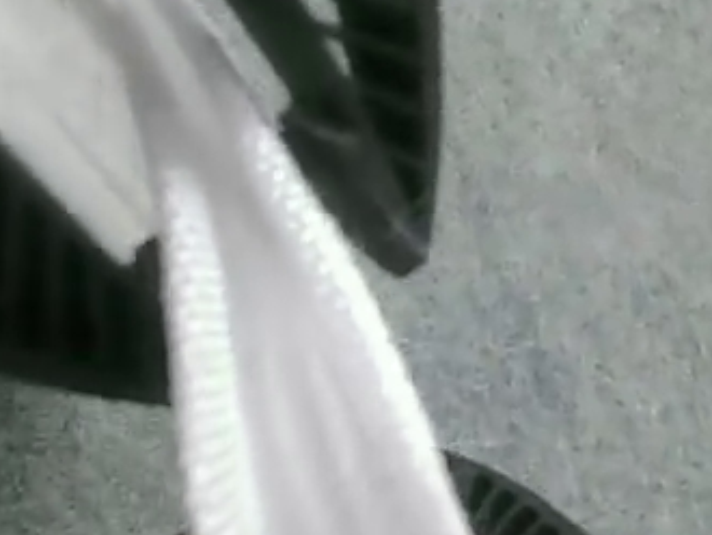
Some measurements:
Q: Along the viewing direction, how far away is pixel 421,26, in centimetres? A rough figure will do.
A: I'd estimate 9 cm.
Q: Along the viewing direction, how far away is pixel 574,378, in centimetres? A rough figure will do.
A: I'd estimate 35 cm.
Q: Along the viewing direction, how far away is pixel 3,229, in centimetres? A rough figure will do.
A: I'd estimate 8 cm.
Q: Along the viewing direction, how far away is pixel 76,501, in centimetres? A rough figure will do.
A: I'd estimate 28 cm.
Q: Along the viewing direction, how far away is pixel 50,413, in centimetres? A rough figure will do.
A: I'd estimate 29 cm.
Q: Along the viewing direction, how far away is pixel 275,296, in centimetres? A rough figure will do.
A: I'd estimate 9 cm.
